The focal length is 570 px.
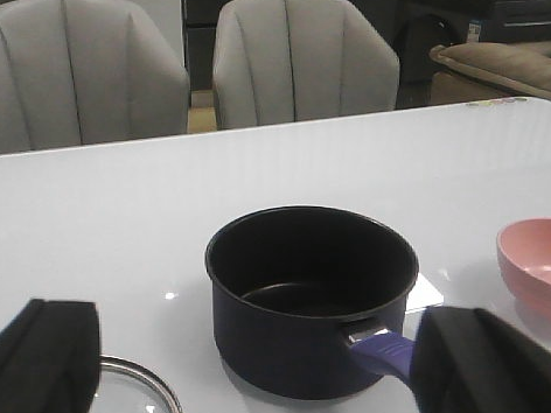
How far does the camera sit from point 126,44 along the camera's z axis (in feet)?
4.24

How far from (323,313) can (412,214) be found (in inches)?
9.53

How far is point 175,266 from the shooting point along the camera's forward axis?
59.7 cm

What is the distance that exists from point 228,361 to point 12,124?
0.97 meters

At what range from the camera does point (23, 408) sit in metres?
0.08

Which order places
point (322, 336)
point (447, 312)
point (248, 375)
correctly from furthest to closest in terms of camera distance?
point (248, 375) → point (322, 336) → point (447, 312)

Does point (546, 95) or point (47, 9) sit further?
point (546, 95)

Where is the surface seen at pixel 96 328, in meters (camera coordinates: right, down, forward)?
(-0.033, 0.022, 0.104)

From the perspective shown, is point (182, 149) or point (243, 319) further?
point (182, 149)

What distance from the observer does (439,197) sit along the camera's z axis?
2.480ft

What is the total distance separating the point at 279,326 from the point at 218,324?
0.246 ft

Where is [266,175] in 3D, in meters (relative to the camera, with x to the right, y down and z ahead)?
(-0.013, -0.044, 0.811)

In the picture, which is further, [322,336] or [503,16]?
[503,16]

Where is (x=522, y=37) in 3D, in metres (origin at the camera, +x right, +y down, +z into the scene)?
(0.836, -0.572, 1.991)

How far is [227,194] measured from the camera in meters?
0.75

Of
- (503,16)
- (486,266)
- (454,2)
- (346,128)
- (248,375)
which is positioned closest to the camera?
(248,375)

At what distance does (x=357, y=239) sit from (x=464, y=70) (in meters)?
1.46

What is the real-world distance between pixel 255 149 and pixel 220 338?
47.6cm

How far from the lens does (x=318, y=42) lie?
1.43m

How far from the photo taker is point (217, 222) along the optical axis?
0.69m

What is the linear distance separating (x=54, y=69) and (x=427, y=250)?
99.1cm

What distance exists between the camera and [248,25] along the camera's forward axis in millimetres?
1365

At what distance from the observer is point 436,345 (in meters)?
0.10
